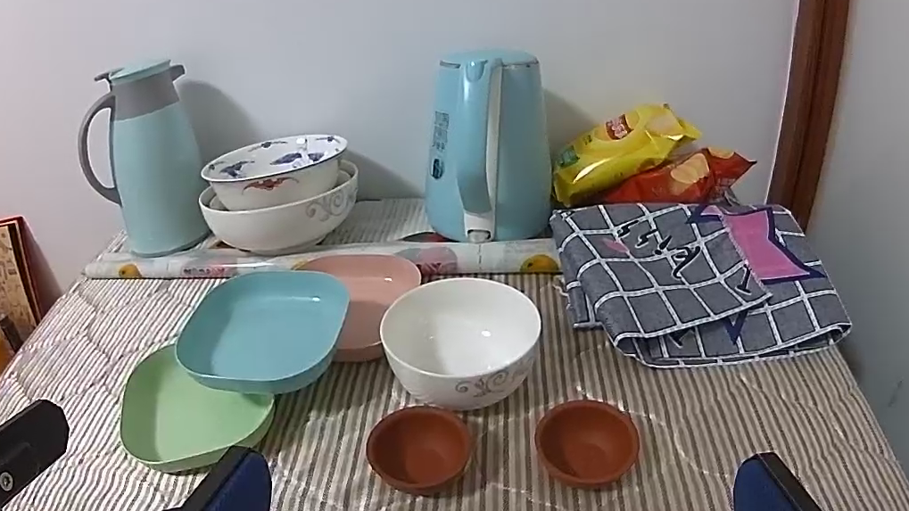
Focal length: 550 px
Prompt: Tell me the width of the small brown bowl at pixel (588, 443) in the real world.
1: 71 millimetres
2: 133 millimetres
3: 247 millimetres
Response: 1

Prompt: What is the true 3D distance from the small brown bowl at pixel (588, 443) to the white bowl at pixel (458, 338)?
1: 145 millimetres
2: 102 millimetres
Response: 1

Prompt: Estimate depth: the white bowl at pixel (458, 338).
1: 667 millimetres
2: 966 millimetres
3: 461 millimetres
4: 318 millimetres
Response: 3

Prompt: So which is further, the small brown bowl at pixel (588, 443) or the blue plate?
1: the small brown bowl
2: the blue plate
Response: 2

